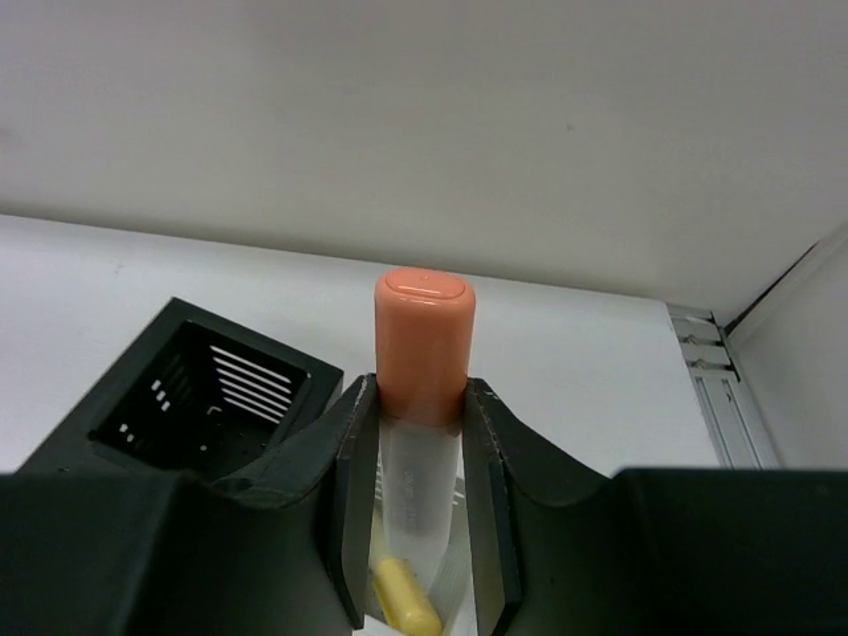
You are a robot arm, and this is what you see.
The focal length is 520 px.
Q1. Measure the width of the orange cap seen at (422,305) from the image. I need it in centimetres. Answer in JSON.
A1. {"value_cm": 2.3}

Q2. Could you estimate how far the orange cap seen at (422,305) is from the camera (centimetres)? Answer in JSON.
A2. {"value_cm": 11.9}

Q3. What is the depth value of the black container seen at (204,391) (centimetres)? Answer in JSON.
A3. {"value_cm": 33.5}

